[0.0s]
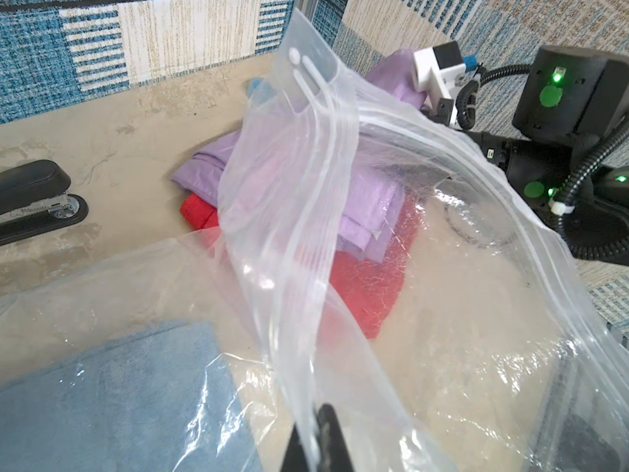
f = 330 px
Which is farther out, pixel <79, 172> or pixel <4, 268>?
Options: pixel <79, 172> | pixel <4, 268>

pixel <79, 172>

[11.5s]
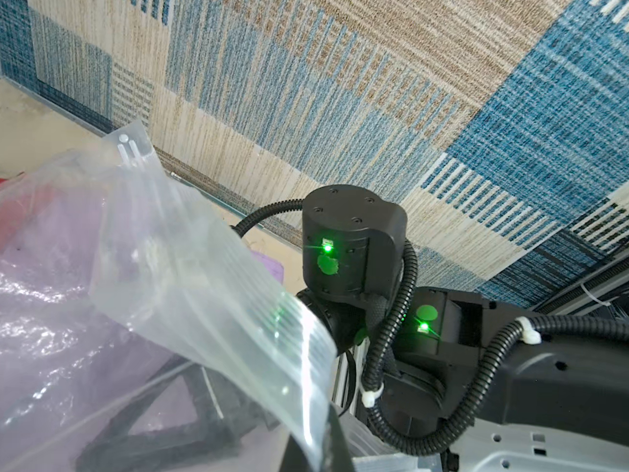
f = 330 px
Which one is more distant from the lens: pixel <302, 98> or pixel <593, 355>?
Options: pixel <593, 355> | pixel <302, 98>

pixel <302, 98>

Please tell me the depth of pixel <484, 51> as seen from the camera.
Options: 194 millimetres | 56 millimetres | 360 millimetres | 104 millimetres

360 millimetres

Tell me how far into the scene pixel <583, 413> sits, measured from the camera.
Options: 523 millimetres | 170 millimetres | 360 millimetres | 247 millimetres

170 millimetres

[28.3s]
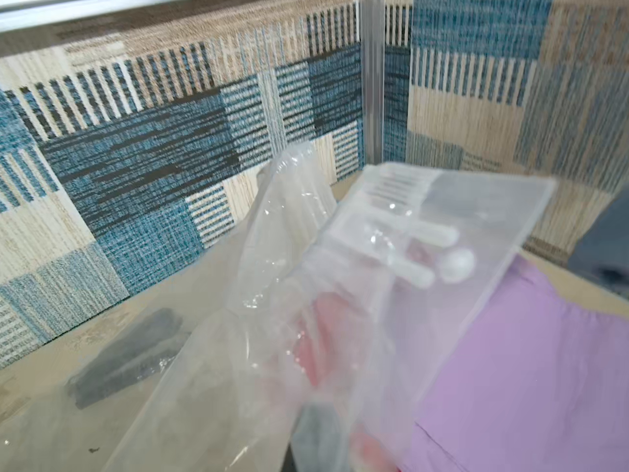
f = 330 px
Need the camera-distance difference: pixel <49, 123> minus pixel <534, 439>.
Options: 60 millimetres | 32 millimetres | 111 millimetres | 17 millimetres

111 millimetres

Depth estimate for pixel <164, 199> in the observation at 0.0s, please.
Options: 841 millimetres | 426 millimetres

426 millimetres

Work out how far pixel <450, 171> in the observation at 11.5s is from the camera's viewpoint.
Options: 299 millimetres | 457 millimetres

457 millimetres

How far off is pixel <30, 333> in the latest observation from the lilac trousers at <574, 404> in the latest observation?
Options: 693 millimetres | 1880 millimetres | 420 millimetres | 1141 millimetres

693 millimetres

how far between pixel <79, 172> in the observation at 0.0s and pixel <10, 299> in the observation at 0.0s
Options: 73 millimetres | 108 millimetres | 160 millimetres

160 millimetres

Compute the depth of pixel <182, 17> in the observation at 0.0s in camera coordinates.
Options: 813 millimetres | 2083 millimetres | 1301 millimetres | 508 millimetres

508 millimetres

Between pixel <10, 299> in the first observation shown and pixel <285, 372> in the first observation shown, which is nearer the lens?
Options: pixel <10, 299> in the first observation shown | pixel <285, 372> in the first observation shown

pixel <285, 372> in the first observation shown

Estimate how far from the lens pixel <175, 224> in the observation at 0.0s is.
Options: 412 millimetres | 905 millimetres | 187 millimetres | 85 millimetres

412 millimetres

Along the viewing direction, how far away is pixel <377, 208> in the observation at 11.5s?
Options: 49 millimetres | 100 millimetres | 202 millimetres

202 millimetres

